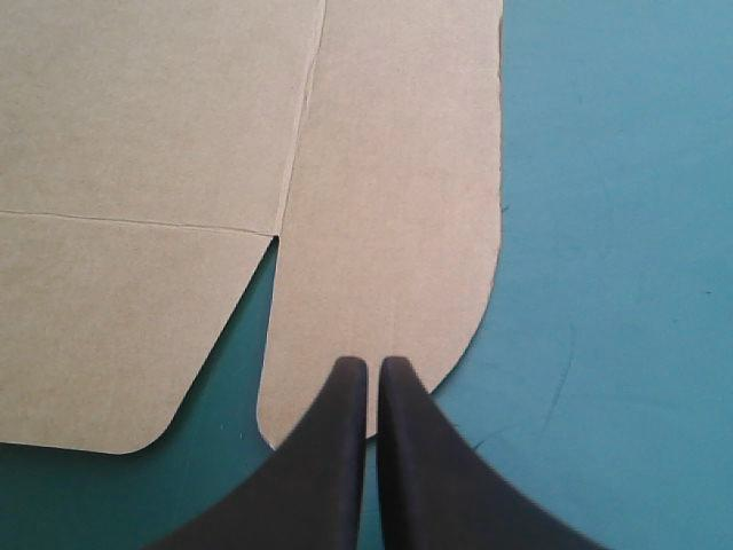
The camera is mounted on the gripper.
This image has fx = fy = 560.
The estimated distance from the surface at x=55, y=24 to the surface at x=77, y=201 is 4.4 inches.
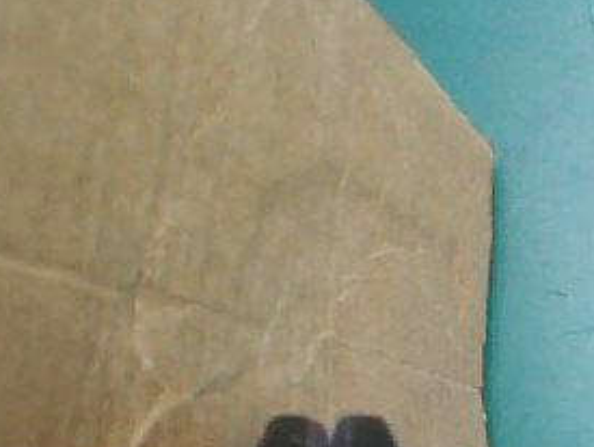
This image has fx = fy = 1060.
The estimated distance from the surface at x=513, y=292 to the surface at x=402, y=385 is 2.6 inches.
